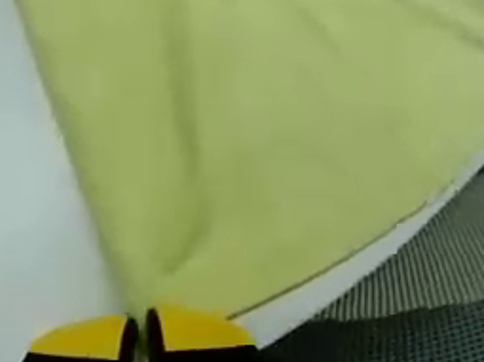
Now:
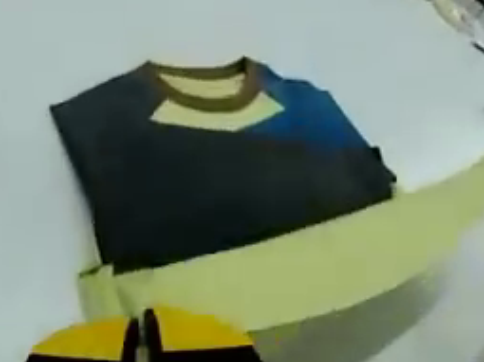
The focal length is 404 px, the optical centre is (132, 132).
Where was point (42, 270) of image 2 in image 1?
out of view
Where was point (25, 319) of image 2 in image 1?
out of view
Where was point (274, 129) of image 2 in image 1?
out of view
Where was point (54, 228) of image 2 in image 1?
out of view
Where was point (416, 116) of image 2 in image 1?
out of view
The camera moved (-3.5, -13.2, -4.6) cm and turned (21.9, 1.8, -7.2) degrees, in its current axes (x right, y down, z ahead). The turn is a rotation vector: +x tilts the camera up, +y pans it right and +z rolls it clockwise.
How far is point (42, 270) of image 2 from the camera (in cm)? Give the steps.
Same point in image 1: out of view, so can't triangulate
Estimated depth: about 25.0 cm
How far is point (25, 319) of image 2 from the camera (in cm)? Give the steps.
Same point in image 1: out of view, so can't triangulate
Estimated depth: about 22.4 cm
